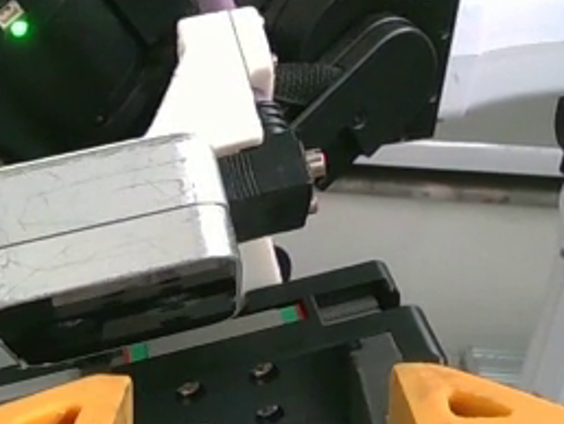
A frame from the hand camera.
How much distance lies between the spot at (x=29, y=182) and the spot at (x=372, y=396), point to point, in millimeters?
Somewhere around 83 mm.

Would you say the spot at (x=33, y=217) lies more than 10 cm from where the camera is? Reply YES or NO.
YES.

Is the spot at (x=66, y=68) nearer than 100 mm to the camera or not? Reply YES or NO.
NO.

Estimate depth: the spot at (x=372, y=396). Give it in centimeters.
17.9 cm.

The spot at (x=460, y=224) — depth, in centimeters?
The spot at (x=460, y=224) sits about 89.8 cm away.

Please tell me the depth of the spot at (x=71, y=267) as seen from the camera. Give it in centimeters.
Somewhere near 13.4 cm.

